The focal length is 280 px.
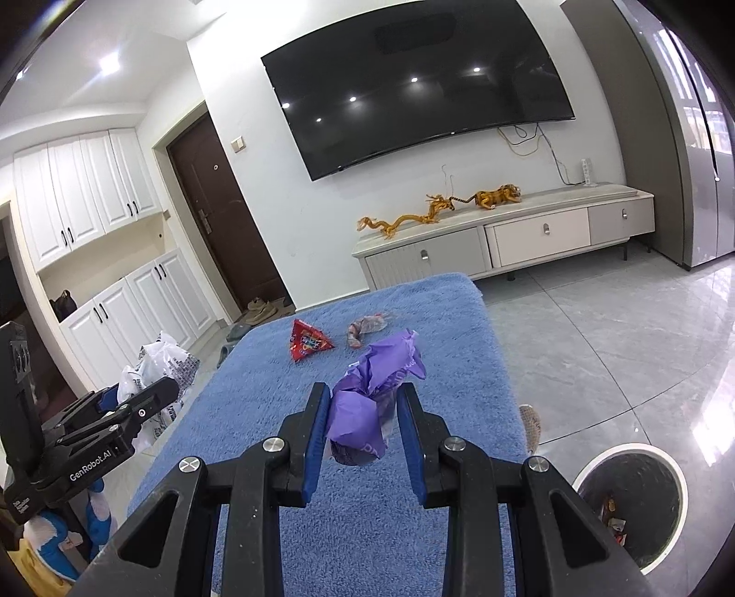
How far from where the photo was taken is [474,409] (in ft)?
0.914

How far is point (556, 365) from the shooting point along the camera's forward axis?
2.639 feet

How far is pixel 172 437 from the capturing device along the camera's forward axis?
0.425 meters

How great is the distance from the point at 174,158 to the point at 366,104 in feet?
6.842

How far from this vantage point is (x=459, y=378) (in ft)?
1.071

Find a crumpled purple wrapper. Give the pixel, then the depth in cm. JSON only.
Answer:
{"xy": [368, 395], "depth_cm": 11.7}

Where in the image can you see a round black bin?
(630, 501)

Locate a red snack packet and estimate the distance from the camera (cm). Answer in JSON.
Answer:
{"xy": [308, 342], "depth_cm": 50.7}

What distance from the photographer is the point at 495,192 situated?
1.214 metres

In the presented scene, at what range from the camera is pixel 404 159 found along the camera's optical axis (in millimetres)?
1310

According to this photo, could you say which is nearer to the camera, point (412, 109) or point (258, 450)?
point (258, 450)

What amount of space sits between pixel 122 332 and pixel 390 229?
1.981 m

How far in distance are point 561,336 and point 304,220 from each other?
4.766 ft

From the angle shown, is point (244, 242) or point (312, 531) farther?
point (244, 242)

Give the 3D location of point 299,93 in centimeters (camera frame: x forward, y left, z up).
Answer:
(110.8, 33.4, 119.8)

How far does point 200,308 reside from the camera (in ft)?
7.786

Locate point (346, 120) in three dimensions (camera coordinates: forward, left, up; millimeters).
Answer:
(1181, 86, 1020)

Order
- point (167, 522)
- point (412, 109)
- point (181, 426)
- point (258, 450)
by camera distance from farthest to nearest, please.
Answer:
point (412, 109) → point (181, 426) → point (258, 450) → point (167, 522)

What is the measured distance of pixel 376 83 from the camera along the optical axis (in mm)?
1052

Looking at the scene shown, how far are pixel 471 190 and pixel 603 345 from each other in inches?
40.54

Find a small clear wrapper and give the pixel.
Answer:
(365, 327)
